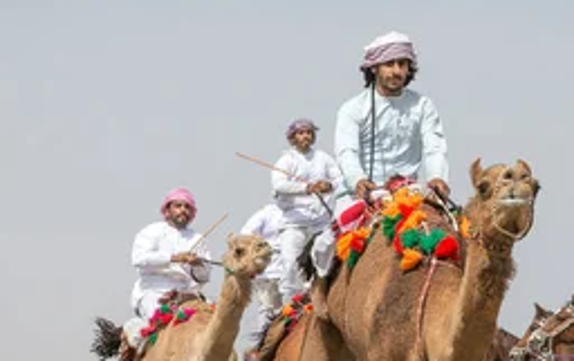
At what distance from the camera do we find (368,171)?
40.5 feet

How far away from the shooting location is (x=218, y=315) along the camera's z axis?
15737 mm

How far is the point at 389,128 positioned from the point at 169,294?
5908 millimetres

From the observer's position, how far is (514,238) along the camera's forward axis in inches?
335

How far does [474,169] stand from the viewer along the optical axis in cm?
890

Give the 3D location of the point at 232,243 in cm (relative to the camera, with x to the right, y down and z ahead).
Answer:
(-47, 54, 1520)

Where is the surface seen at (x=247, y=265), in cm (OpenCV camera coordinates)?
(-33, 73, 1503)

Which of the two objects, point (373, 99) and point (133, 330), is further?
point (133, 330)

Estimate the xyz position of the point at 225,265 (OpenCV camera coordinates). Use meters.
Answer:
(-0.53, 0.74, 15.22)

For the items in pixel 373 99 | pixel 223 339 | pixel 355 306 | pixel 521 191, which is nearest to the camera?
pixel 521 191

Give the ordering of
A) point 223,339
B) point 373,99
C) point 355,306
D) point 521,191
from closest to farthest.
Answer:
point 521,191 → point 355,306 → point 373,99 → point 223,339

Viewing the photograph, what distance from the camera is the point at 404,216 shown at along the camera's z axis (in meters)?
10.3

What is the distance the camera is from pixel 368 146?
12278 mm

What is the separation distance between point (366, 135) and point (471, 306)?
3.63 metres

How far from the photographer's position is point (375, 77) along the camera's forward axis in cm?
1222

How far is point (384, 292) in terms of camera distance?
983 centimetres

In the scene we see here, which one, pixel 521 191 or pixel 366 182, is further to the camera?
pixel 366 182

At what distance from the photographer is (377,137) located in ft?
40.2

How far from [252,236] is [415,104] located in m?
3.21

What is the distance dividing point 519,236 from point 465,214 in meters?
0.62

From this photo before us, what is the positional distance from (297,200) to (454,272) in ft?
24.4

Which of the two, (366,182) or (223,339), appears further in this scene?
(223,339)

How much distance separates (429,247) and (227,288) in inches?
230
